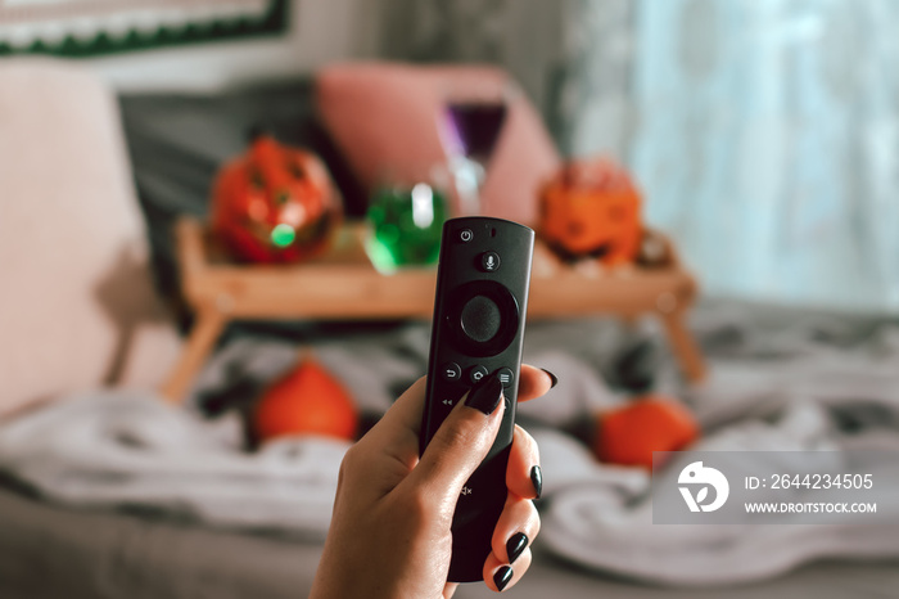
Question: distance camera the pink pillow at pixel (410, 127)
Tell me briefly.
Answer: The pink pillow at pixel (410, 127) has a depth from the camera of 148 cm.

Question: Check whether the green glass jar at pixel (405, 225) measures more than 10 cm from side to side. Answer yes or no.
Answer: no

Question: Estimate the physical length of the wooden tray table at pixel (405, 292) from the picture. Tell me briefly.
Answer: Taking its longest dimension, the wooden tray table at pixel (405, 292) measures about 43 cm.

